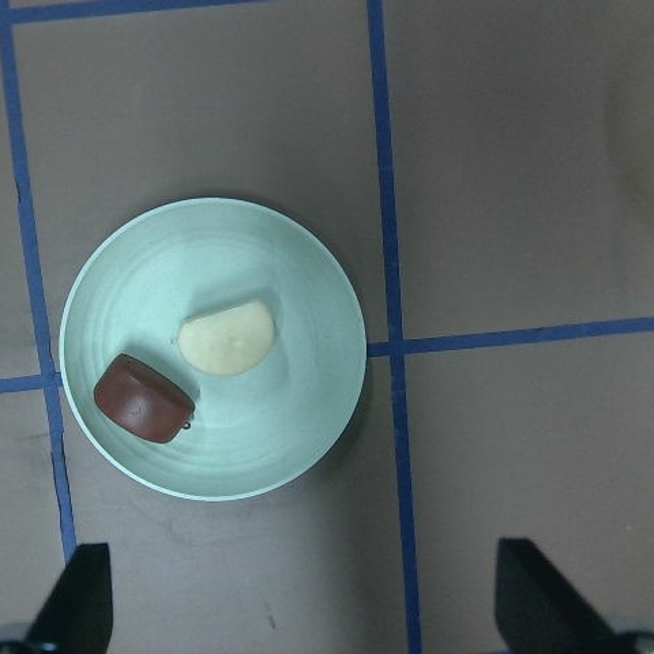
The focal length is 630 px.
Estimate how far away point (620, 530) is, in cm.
45.7
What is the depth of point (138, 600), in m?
0.461
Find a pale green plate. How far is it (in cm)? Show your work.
Location: (202, 255)
Edge pixels: (60, 349), (365, 349)
Span in the image = 365 − 60 = 305 px
Physical span ≈ 20.0 cm
Depth = focal length × physical span ÷ span in the image = 630 × 20.0 ÷ 305 = 41.3 cm
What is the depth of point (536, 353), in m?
0.440
